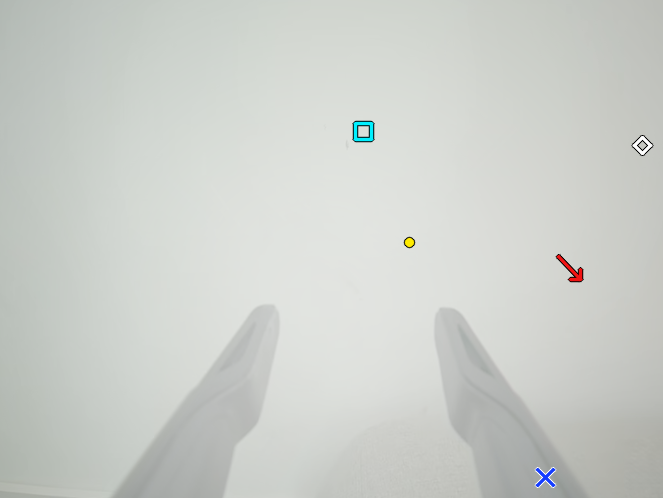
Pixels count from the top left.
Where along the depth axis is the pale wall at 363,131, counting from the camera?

~45.3 cm

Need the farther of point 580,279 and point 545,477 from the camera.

Point 580,279

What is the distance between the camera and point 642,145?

~44.6 cm

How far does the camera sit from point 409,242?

~48.2 cm

